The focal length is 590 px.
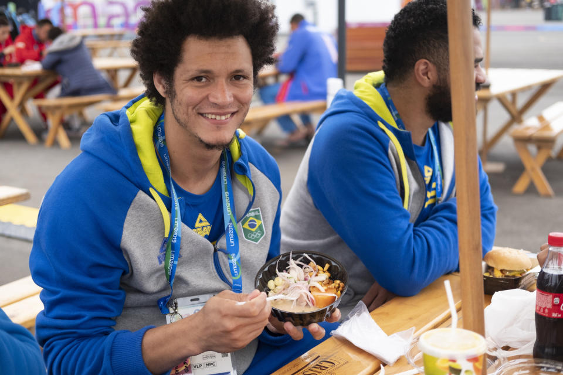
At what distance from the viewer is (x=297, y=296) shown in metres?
1.57

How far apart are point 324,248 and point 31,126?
846cm

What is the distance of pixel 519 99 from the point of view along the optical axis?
9984mm

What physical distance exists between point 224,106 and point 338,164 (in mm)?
568

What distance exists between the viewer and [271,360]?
1833mm

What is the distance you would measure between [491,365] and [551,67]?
43.2 ft

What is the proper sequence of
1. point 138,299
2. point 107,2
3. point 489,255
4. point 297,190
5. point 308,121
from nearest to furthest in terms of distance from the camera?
point 138,299 < point 489,255 < point 297,190 < point 308,121 < point 107,2

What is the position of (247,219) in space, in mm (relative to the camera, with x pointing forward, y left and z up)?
(1879, 107, -101)

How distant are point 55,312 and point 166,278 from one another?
0.31 meters

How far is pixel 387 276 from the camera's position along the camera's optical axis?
6.43ft

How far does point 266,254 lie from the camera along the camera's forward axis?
1952mm

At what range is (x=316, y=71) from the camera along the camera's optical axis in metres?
7.38

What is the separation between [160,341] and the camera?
4.93 ft

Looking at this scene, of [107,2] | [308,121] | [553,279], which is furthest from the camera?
[107,2]

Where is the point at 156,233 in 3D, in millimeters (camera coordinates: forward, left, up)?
(1642, 346, -127)

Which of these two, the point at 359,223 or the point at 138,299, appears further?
the point at 359,223

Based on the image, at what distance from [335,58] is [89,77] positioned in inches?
129

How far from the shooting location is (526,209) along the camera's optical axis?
207 inches

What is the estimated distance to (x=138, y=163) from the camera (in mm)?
1629

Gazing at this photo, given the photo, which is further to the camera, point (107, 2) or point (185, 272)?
point (107, 2)

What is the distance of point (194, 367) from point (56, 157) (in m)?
6.38

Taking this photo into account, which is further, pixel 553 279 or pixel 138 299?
pixel 138 299

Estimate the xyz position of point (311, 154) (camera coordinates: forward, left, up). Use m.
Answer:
(2.24, -0.11, 0.12)
